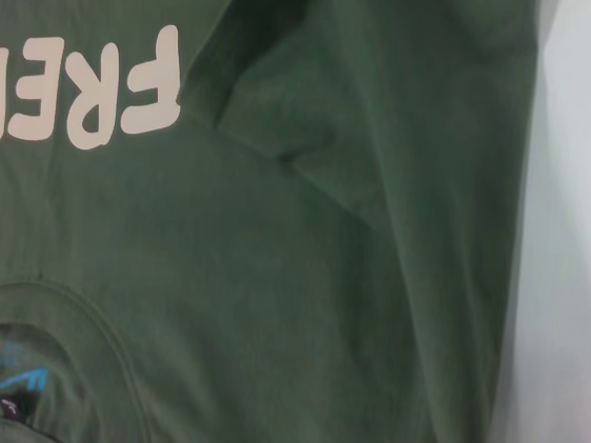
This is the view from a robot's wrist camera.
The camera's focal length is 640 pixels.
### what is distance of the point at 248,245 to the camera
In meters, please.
Around 0.261m.

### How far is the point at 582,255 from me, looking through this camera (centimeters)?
Around 20.2cm.

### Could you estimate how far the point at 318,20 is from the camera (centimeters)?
I'd estimate 25.5cm.

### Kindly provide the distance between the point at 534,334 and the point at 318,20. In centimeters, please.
About 14.4cm.

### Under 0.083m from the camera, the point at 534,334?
no

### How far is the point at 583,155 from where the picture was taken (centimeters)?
20.4cm from the camera.

